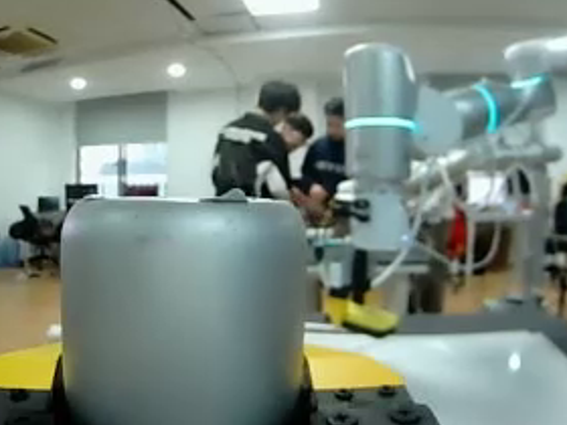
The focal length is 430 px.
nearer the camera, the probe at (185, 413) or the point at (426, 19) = The probe at (185, 413)
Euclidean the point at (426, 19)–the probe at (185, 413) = 14ft
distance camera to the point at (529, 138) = 6ft
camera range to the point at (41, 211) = 17ft
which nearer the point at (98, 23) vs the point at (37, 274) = The point at (98, 23)
